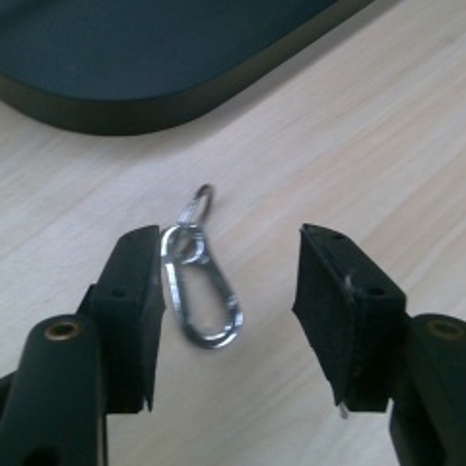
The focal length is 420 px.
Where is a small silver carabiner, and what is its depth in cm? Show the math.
Position in the image: (185, 249)
Opposite edges: (183, 210), (215, 346)
Apparent size = sqrt((215 - 183)^2 + (346 - 210)^2) = 140 px
Real size: about 5.4 cm
Depth = focal length * real size / apparent size = 420 * 5.4 / 140 = 16.2 cm
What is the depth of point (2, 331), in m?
0.15
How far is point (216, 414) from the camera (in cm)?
15.5
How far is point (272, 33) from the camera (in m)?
0.19
